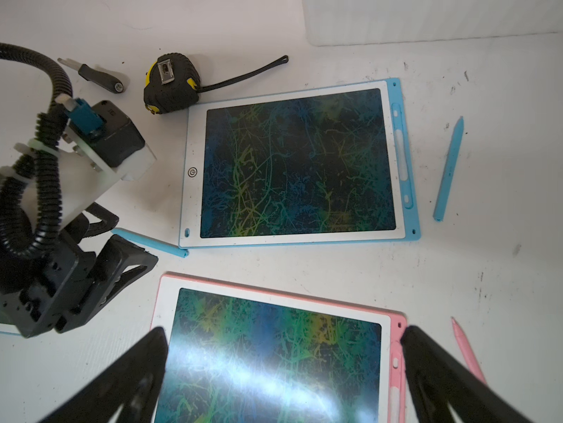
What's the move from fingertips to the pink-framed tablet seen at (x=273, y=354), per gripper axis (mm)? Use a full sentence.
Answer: My fingers reach the pink-framed tablet seen at (x=273, y=354) once I move 7 millimeters to the left, 154 millimeters down and 98 millimeters forward.
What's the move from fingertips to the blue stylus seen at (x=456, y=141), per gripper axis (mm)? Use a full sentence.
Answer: My fingers reach the blue stylus seen at (x=456, y=141) once I move 200 millimeters to the right, 31 millimeters up and 212 millimeters forward.
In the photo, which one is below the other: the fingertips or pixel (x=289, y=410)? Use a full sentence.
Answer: In the photo, pixel (x=289, y=410) is below the fingertips.
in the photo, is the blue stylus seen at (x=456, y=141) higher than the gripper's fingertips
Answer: Yes.
